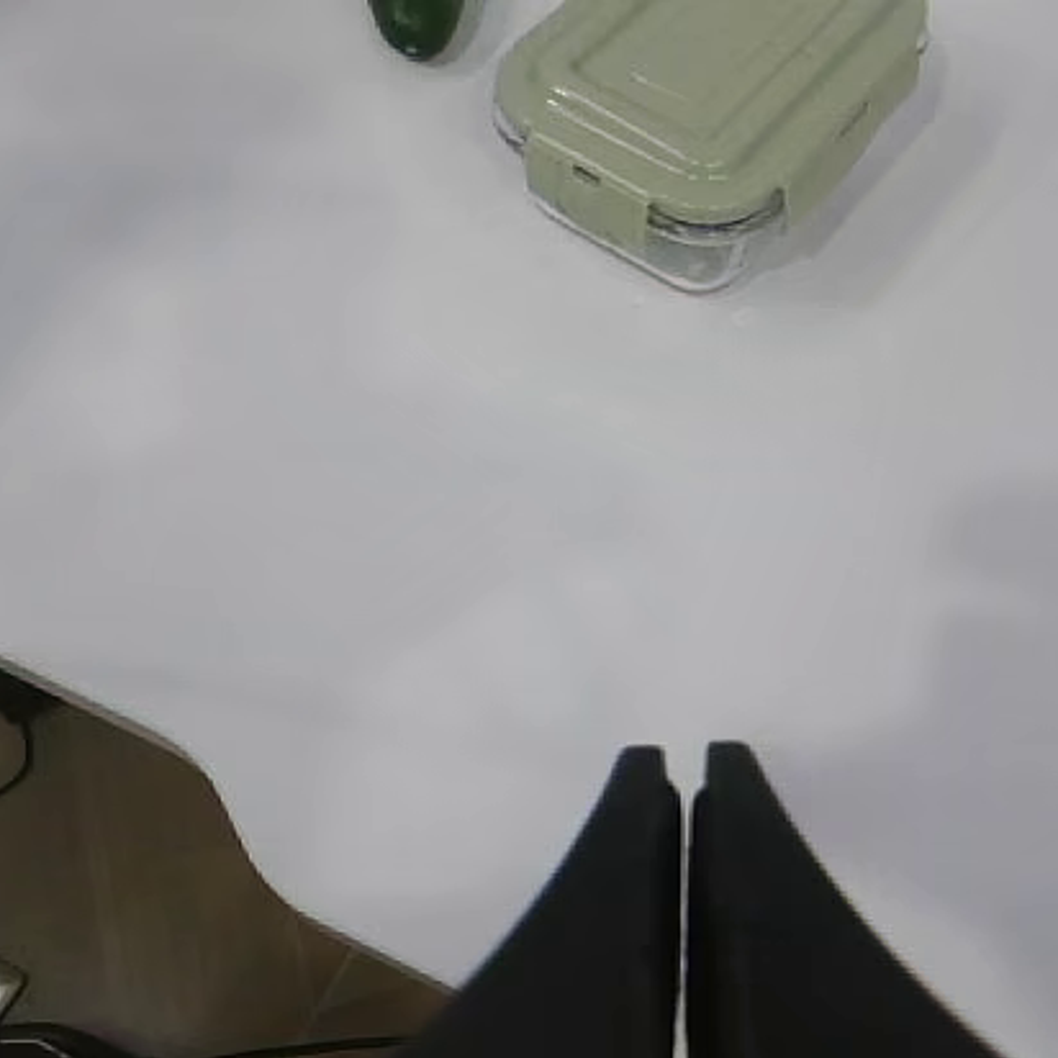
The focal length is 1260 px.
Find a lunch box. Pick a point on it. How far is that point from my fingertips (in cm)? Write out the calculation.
Where the fingertips would meet: at (681, 833), depth ≈ 12.1 cm
Lunch box: at (715, 109), depth ≈ 38.2 cm
Ahead = object depth - fingertip depth = 38.2 - 12.1 = 26.1 cm
Right of the fingertips ≈ 0.8 cm
Down from the fingertips ≈ -16.4 cm
Distance = sqrt(ahead^2 + right^2 + down^2) = sqrt(26.1^2 + 0.8^2 + (-16.4)^2) = 30.8 cm
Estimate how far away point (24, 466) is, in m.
0.38
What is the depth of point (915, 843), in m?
0.34
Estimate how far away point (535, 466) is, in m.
0.39
